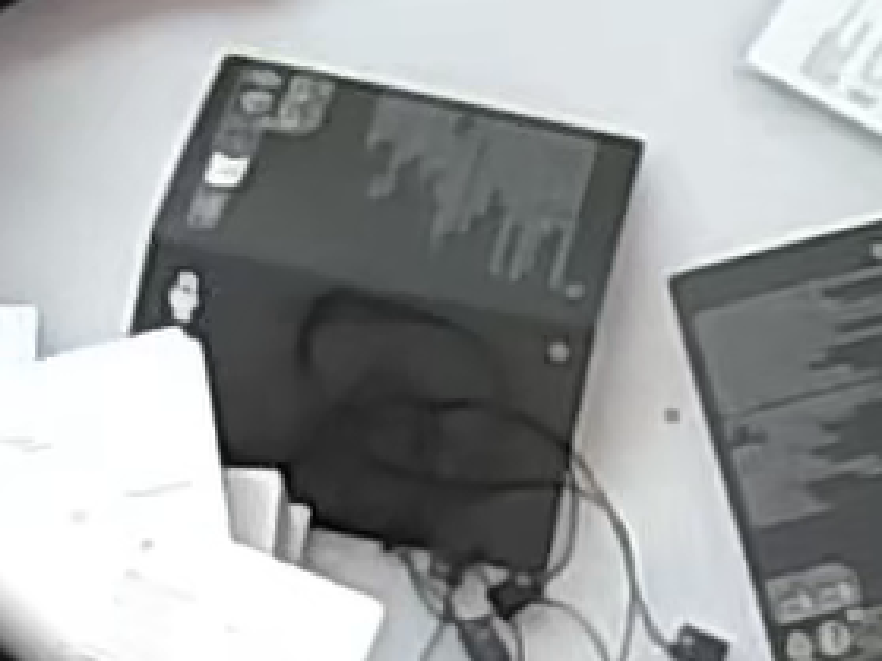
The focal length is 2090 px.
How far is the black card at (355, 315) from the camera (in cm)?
41.6
